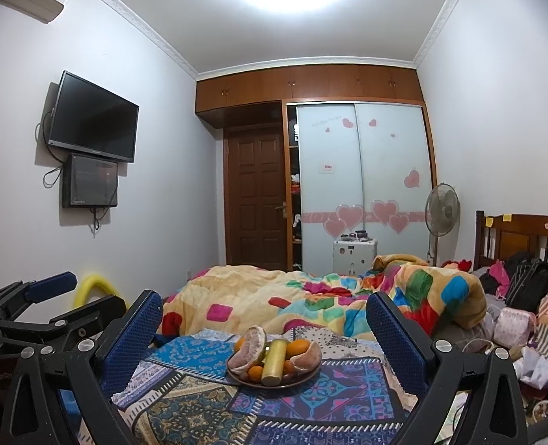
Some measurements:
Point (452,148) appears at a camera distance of 163 cm.
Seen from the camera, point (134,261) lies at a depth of 155 cm.
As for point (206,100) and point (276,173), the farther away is point (276,173).
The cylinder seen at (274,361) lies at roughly 40 cm from the camera.
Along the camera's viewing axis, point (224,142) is 308 cm out.
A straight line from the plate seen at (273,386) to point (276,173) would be 274 cm long.
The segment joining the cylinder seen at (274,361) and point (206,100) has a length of 273 cm.
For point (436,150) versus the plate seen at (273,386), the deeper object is point (436,150).
